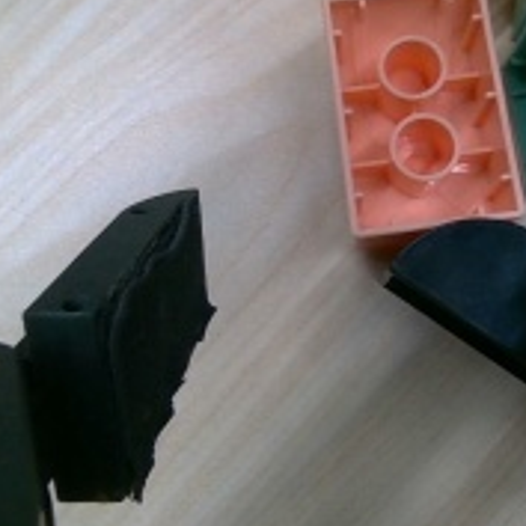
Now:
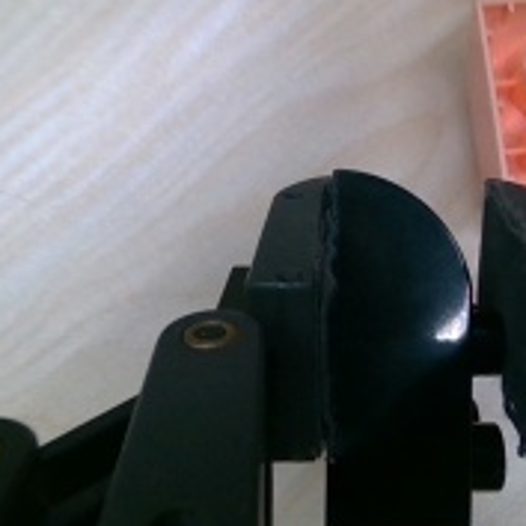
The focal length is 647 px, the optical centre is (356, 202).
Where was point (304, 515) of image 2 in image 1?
out of view
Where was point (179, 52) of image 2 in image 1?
[25, 64]
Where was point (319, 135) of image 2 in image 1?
[174, 150]
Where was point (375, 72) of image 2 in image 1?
[237, 80]
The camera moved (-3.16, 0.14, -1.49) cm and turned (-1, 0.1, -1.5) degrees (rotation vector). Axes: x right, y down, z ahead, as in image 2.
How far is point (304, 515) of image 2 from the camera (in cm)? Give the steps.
Same point in image 1: out of view, so can't triangulate
Depth ≈ 14.3 cm
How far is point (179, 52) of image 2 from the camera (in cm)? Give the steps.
Same point in image 1: (25, 64)
Lens distortion: small
With the camera's turn undone = (25, 64) rotated by (1, -0.1, 1.5) degrees = (26, 43)
Shift in x = 26 - 179 = -153 px
Pixels from centre = 26 - 356 = -330 px
Depth = (focal length × move right - pixels from centre × move ahead) / shift = (647 × (-3.16) - (-330) × (-1.49)) / (-153) = (-2044.52 - 491.7) / (-153) = -2536.22 / (-153) = 16.6 cm
